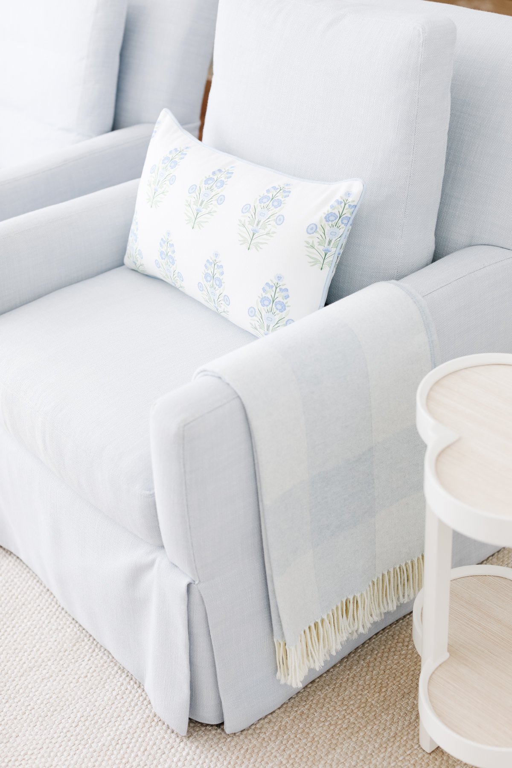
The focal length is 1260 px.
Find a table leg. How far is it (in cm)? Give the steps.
Pixel: (436, 601)
Edges: (429, 507), (429, 751)
Apparent size = 751 - 507 = 244 px
Physical size ~ 39.3 cm
Distance = focal length * physical size / apparent size = 1260 * 39.3 / 244 = 202.9 cm
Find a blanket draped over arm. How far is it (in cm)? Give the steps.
Pixel: (337, 466)
Edges: (318, 666), (349, 297)
Apparent size = sqrt((349 - 318)**2 + (666 - 297)**2) = 370 px
Physical size ~ 63.6 cm
Distance = focal length * physical size / apparent size = 1260 * 63.6 / 370 = 216.6 cm
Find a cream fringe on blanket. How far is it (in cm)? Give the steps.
Pixel: (347, 621)
Edges: (277, 674), (421, 565)
Apparent size = sqrt((421 - 277)**2 + (674 - 565)**2) = 181 px
Physical size ~ 32.5 cm
Distance = focal length * physical size / apparent size = 1260 * 32.5 / 181 = 226.2 cm
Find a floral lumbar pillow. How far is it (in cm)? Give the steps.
Pixel: (237, 231)
Edges: (141, 187), (332, 272)
Apparent size = sqrt((332 - 141)**2 + (272 - 187)**2) = 209 px
Physical size ~ 39.9 cm
Distance = focal length * physical size / apparent size = 1260 * 39.9 / 209 = 240.5 cm
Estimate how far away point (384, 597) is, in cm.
231.6
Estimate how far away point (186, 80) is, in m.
3.114
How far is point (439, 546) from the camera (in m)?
1.982
